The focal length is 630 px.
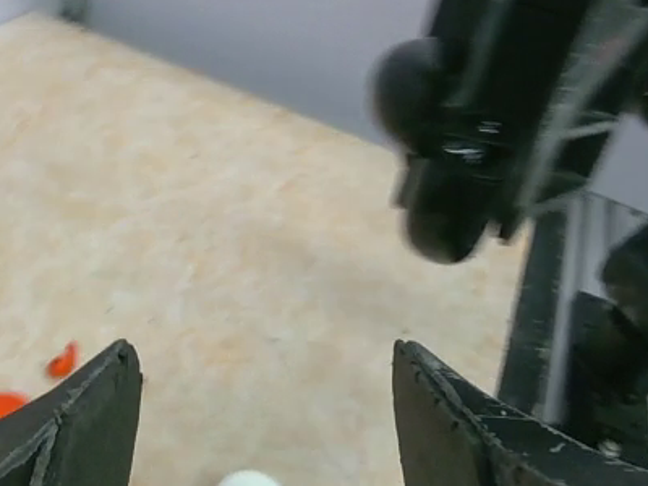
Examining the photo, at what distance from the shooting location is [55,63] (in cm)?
75.1

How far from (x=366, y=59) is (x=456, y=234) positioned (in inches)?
27.31

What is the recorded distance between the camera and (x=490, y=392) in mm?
523

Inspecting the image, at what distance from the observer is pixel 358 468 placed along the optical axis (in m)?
0.436

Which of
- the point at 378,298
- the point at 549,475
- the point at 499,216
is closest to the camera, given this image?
the point at 549,475

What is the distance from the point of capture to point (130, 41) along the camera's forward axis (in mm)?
909

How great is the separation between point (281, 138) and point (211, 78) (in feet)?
0.493

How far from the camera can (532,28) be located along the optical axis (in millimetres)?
181

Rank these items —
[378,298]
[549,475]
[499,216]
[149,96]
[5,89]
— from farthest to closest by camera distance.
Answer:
[149,96]
[5,89]
[378,298]
[499,216]
[549,475]

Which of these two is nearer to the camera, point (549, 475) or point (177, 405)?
point (549, 475)

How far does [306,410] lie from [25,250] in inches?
10.61

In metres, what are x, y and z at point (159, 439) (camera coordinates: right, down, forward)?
(-0.111, 0.133, 0.413)

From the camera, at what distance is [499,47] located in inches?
7.17

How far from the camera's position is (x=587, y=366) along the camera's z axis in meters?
0.551

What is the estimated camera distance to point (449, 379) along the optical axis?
0.118 meters

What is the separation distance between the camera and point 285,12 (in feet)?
2.657

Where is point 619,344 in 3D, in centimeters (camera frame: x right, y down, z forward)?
(23.3, 8.1, 51.9)

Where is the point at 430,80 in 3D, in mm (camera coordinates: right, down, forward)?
(22, -34, 138)

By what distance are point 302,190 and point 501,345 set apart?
0.254 m

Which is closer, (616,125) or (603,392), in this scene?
(616,125)

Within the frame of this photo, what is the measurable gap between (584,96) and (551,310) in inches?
19.01

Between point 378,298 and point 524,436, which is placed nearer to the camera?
point 524,436

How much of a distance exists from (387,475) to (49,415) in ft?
1.253
